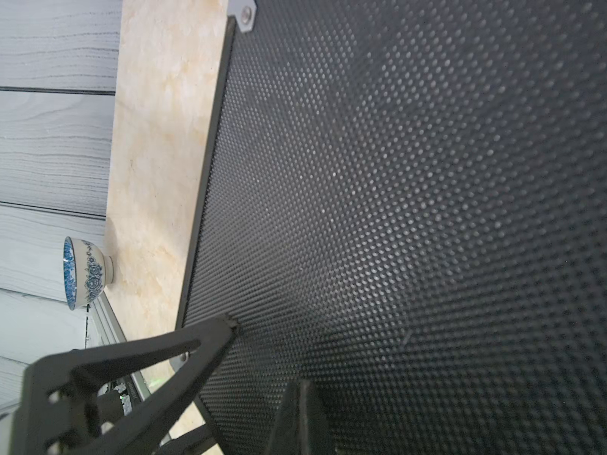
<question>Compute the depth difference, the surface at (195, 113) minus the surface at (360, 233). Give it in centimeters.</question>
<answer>14.9 centimetres.</answer>
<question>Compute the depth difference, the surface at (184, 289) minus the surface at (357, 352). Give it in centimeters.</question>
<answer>7.9 centimetres.</answer>
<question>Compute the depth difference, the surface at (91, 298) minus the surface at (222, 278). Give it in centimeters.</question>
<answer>27.1 centimetres.</answer>
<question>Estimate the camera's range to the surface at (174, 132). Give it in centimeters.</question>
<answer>26.7 centimetres.</answer>
